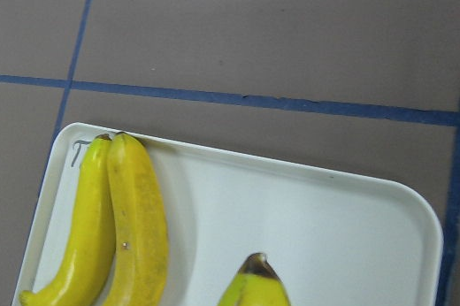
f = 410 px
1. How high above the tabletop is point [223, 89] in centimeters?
0.0
